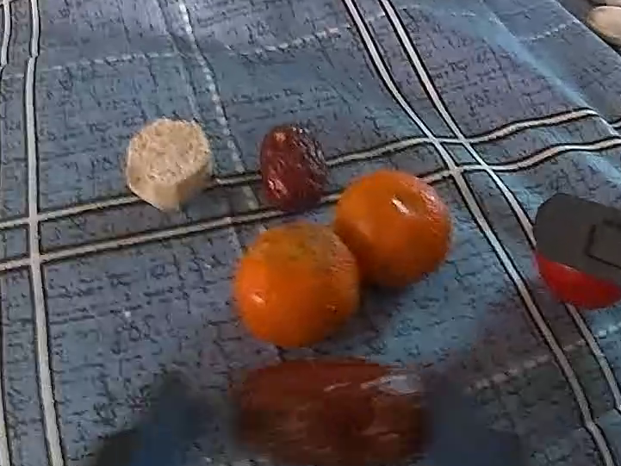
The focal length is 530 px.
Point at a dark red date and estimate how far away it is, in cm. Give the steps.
Location: (332, 413)
Endpoints: (238, 414), (424, 414)
Apparent size = 424 - 238 = 186 px
Actual size ≈ 4.1 cm
Distance from the camera = focal length * actual size / apparent size = 530 * 4.1 / 186 = 11.7 cm
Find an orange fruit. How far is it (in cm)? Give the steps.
Location: (298, 277)
Endpoints: (237, 307), (354, 261)
Apparent size = sqrt((354 - 237)^2 + (307 - 261)^2) = 126 px
Actual size ≈ 3.0 cm
Distance from the camera = focal length * actual size / apparent size = 530 * 3.0 / 126 = 12.6 cm
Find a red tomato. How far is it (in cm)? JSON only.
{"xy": [580, 289], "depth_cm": 14.2}
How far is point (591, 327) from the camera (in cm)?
15.1
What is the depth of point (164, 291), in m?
0.143
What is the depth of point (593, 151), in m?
0.193
